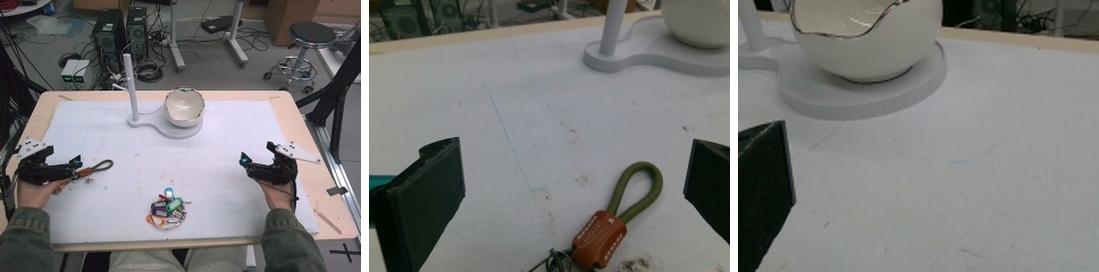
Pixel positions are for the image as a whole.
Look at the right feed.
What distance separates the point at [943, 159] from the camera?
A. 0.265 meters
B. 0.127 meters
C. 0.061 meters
A
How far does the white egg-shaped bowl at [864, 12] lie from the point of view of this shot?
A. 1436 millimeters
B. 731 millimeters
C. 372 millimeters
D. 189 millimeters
C
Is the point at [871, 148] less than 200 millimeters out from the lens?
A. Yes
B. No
B
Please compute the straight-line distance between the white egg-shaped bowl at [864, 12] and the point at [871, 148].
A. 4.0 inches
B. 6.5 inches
B
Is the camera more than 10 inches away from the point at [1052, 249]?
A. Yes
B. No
B
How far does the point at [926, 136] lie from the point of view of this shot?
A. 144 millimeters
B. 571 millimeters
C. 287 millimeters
C
